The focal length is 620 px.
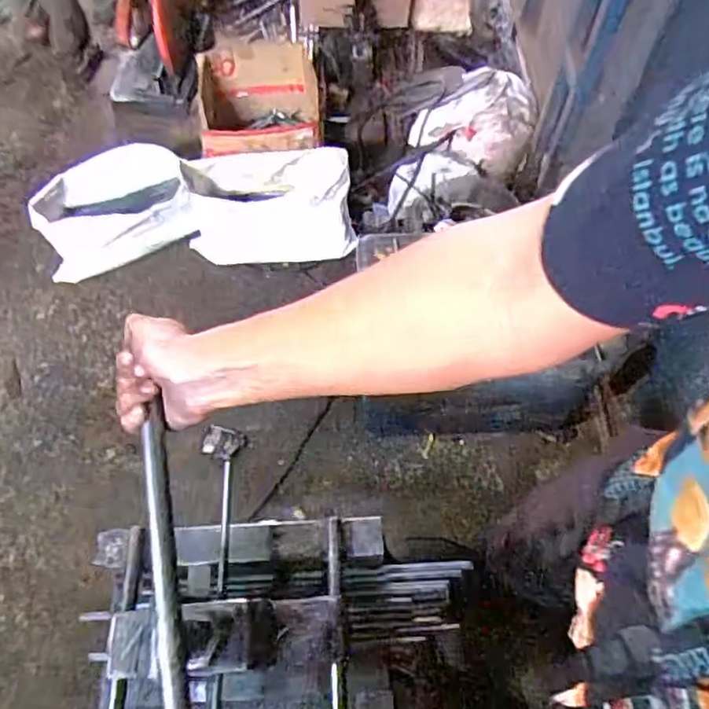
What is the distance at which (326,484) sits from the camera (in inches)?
53.31

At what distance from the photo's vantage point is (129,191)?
1675 mm

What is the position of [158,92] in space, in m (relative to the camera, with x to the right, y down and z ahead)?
(-0.636, -0.850, 2.013)

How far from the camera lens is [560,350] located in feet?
1.06

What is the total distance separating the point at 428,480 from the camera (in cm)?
135.8

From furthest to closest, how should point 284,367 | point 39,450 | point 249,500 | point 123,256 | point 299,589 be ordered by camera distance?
point 123,256
point 39,450
point 249,500
point 299,589
point 284,367

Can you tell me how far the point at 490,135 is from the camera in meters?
1.67

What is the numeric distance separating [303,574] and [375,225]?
1.30 m

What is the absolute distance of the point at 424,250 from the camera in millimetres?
367

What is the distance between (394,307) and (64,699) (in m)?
1.20

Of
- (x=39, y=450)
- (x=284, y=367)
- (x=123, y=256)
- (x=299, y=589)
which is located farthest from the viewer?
(x=123, y=256)

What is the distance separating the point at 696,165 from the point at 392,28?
7.062 feet

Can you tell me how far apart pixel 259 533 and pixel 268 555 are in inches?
0.95

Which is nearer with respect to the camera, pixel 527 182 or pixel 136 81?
pixel 527 182

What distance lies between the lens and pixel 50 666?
3.949 feet

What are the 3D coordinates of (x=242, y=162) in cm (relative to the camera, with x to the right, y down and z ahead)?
(-27.4, -47.0, 152.0)

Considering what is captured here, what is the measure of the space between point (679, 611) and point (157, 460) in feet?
1.19

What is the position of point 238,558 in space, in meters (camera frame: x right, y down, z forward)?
(-0.120, 0.210, 0.640)

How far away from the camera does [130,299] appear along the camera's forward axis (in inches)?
66.30

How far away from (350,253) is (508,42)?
1178 mm

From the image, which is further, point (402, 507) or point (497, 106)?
point (497, 106)

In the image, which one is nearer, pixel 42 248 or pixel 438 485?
pixel 438 485

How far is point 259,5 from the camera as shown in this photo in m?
2.25
